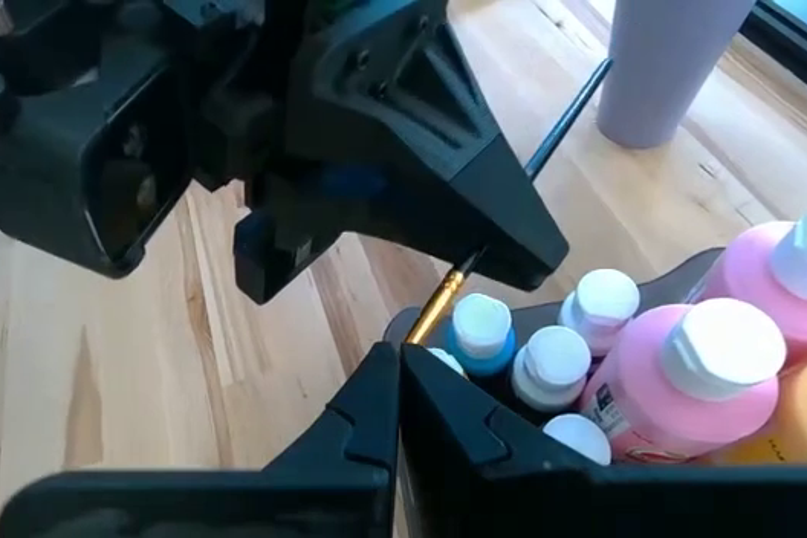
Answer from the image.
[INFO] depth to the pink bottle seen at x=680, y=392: 163 mm.
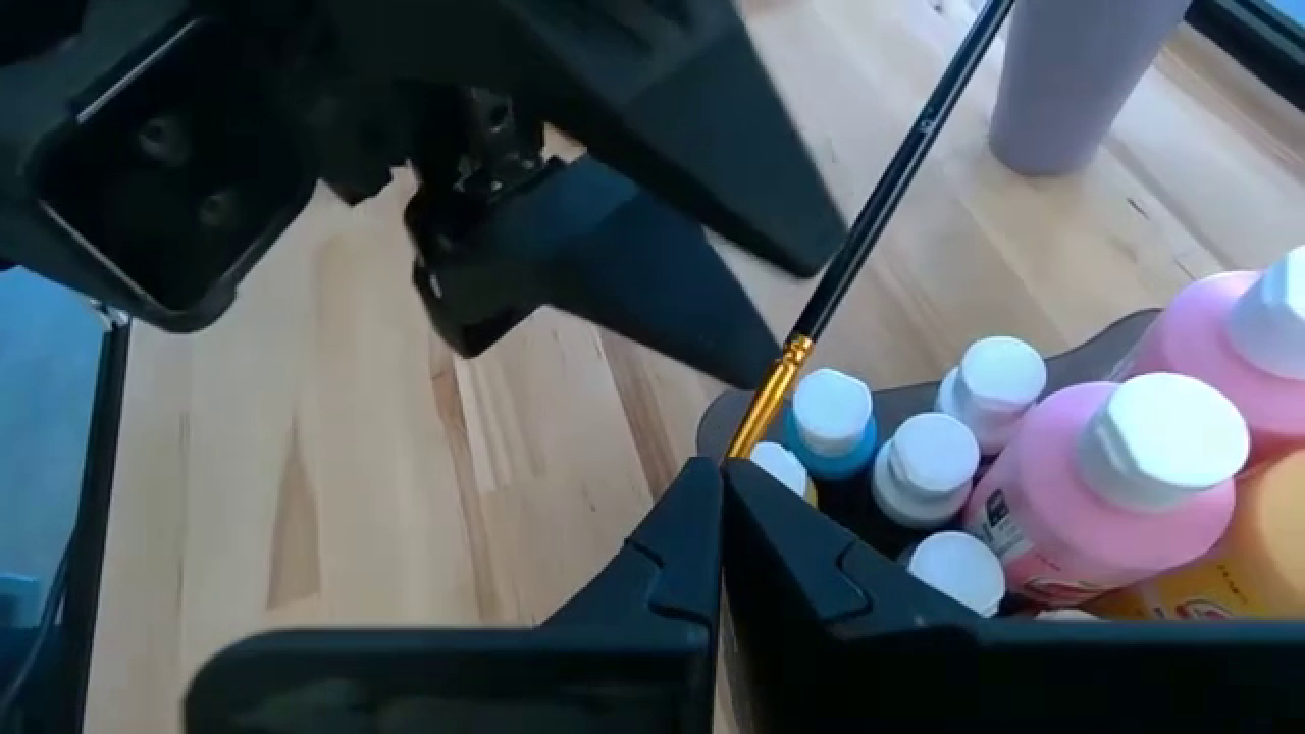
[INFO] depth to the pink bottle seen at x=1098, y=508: 161 mm.
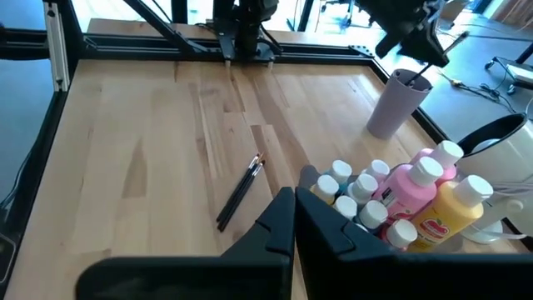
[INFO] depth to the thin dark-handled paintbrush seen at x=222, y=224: 372 mm.
